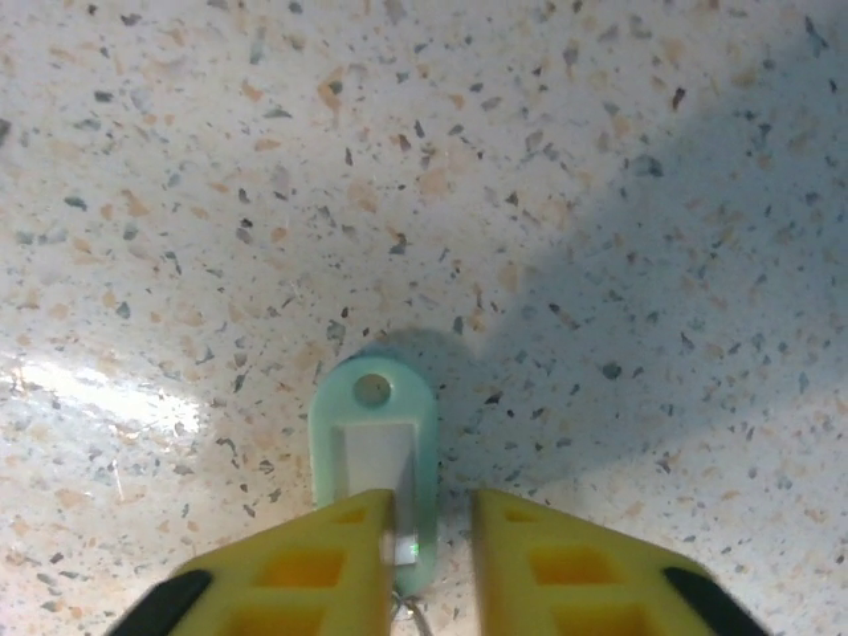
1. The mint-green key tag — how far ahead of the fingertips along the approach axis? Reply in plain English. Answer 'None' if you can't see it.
0.2 in from the fingertips.
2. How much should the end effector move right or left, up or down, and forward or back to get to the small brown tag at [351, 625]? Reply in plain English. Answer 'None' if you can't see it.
None
